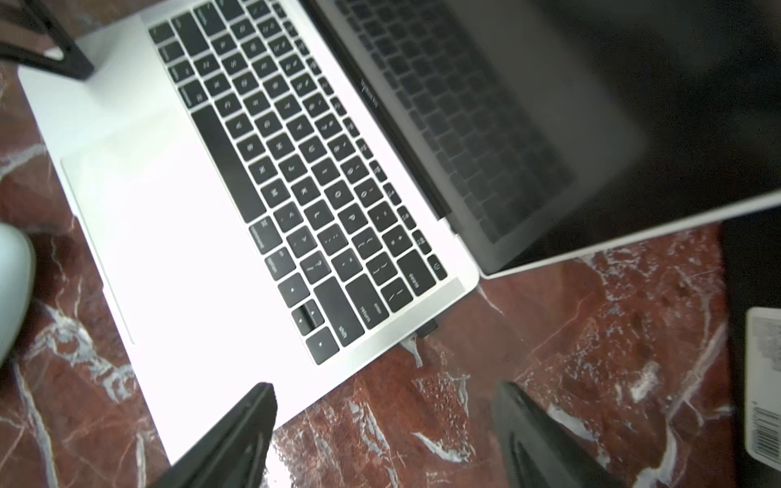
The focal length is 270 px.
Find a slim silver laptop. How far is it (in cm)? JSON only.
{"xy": [307, 163], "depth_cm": 19.8}
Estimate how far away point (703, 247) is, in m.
0.21
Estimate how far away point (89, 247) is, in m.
0.19
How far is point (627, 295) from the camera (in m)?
0.20
